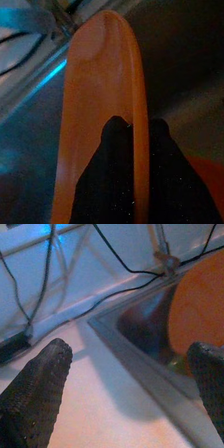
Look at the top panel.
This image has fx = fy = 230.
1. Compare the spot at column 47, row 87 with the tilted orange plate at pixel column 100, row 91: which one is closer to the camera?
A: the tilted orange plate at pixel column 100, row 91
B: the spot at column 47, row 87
A
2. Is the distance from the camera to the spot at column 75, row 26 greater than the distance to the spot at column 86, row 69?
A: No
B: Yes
B
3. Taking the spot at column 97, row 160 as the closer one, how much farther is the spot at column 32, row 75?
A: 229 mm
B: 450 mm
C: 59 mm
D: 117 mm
A
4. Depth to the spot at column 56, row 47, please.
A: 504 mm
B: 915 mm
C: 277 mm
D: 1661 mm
C
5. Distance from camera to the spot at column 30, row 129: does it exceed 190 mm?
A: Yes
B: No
A
